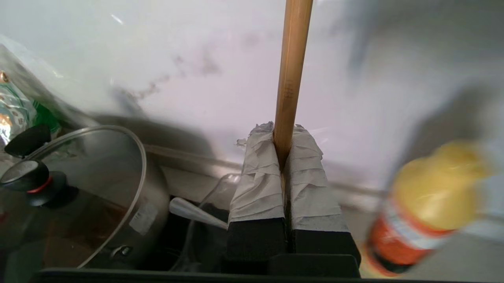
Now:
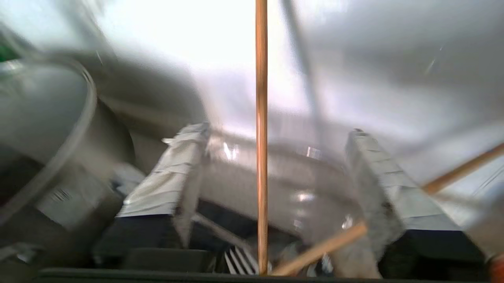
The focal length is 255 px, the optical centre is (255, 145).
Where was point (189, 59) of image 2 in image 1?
[201, 121]
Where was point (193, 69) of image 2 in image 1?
[203, 126]
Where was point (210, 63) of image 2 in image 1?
[215, 123]
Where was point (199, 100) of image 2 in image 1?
[207, 143]
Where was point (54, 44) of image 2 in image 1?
[100, 112]
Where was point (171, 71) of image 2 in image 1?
[188, 127]
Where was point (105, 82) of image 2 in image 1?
[138, 134]
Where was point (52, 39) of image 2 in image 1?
[100, 109]
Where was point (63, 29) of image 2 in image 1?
[111, 104]
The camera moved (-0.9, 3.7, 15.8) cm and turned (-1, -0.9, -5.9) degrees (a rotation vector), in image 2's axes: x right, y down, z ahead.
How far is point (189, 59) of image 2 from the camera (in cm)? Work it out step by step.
In image 1: (201, 121)
Lens distortion: small
Without the rotation = (201, 121) rotated by (1, 0.9, 5.9) degrees = (208, 111)
Disparity in y = 111 − 59 = 52 px
Pixels from centre = 111 − 145 = -34 px
Depth = (focal length × move down − pixels from centre × move ahead) / disparity = (255 × 3.7 − (-34) × 15.8) / 52 = (943.5 − (-537.2)) / 52 = 1480.7 / 52 = 28.5 cm
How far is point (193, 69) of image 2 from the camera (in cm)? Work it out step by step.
In image 1: (203, 126)
Lens distortion: small
Without the rotation = (203, 126) rotated by (1, 0.9, 5.9) degrees = (210, 117)
Disparity in y = 117 − 69 = 48 px
Pixels from centre = 117 − 145 = -28 px
Depth = (focal length × move down − pixels from centre × move ahead) / disparity = (255 × 3.7 − (-28) × 15.8) / 48 = (943.5 − (-442.4)) / 48 = 1385.9 / 48 = 28.9 cm
